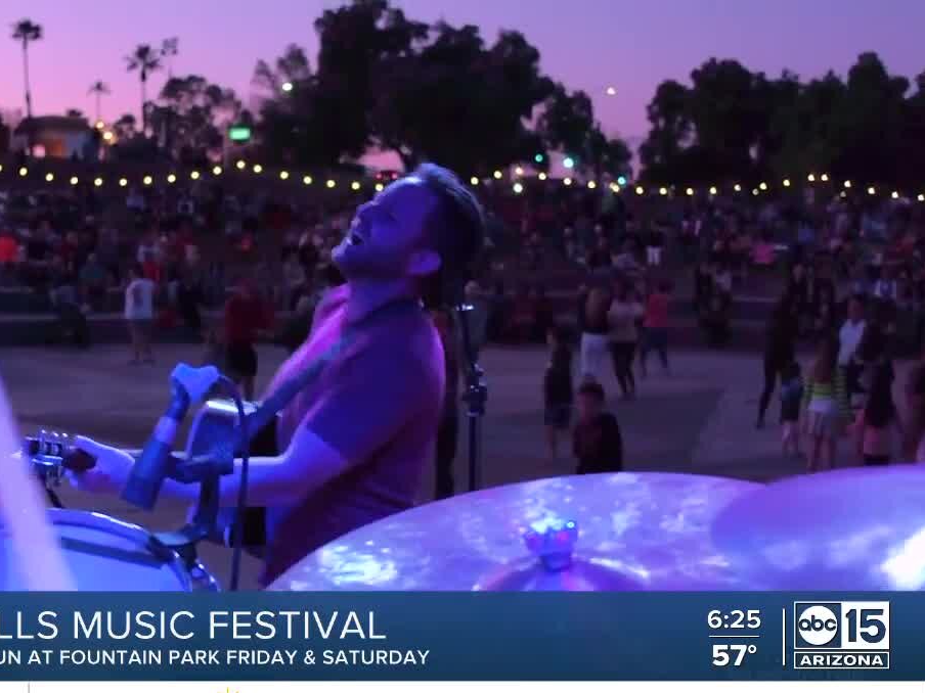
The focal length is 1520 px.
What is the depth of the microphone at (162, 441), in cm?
262.7
